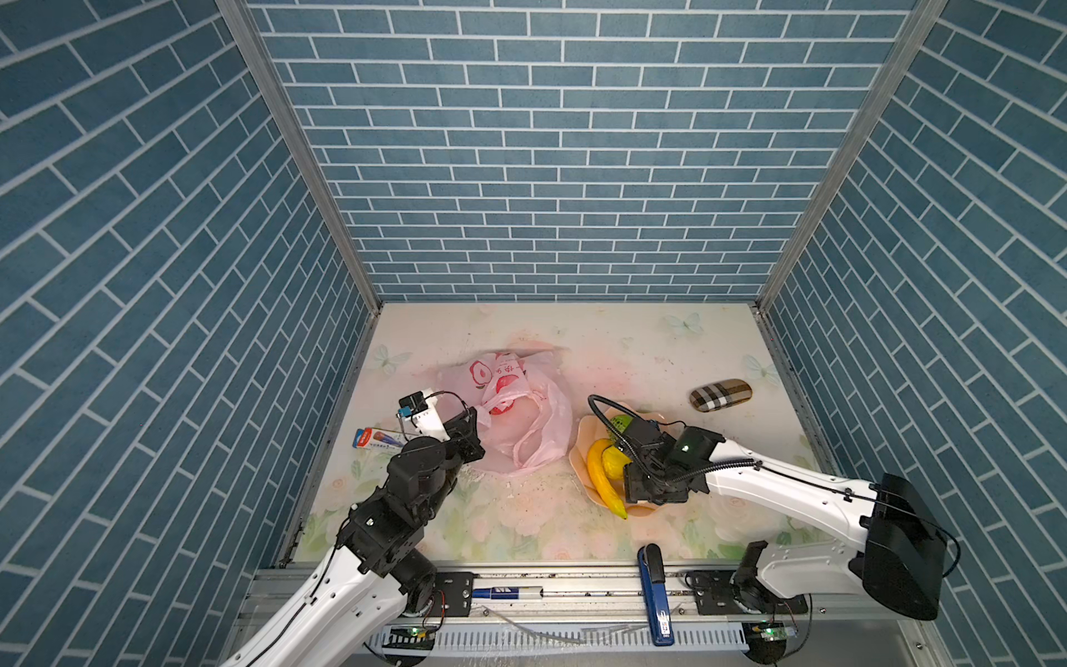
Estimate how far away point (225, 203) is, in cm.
70.3
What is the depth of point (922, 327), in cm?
73.5
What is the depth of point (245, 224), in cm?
74.5
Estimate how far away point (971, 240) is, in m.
0.650
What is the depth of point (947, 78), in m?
0.687
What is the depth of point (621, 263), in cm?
116.2
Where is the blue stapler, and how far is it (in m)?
(651, 555), 0.764 m
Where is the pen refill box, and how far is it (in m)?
(362, 437), 0.942 m
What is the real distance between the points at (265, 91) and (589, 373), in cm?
91.3
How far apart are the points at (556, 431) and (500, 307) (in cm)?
51.5
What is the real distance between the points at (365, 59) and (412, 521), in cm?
82.9
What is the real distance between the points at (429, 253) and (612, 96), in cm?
60.8
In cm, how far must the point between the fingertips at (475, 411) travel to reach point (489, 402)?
11.7
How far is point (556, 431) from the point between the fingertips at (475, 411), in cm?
19.1
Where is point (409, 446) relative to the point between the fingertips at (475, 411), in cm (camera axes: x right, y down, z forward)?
-5.0, 1.2, -19.7
